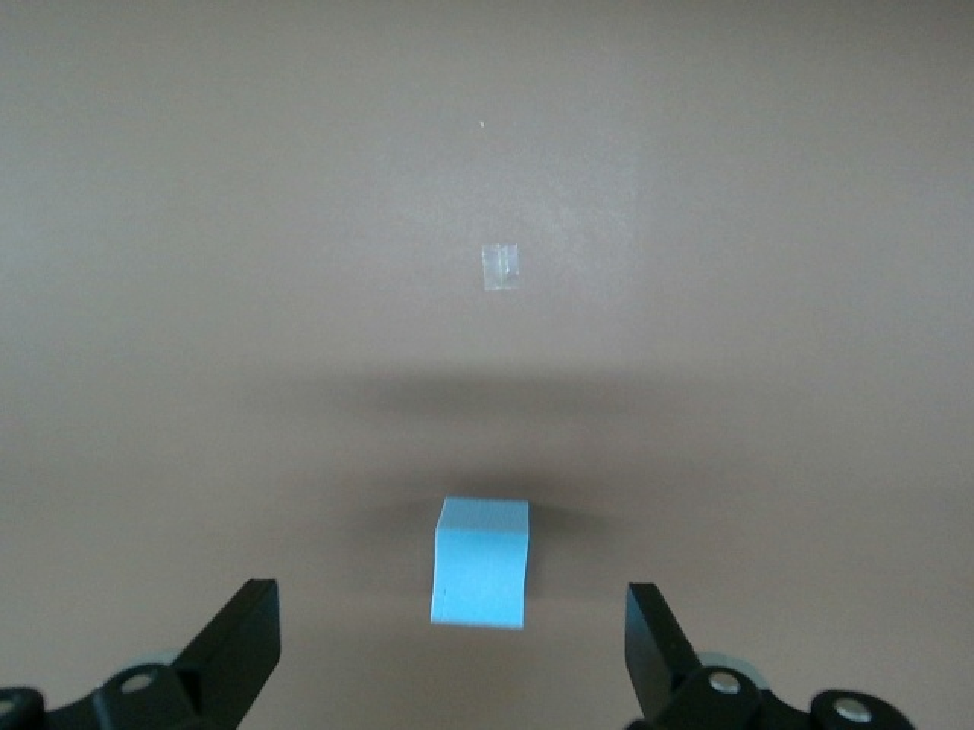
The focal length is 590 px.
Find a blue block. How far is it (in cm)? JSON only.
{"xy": [481, 533], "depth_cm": 35.6}
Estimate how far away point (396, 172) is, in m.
0.381
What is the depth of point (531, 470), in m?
0.413
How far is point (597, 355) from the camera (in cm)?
39.8
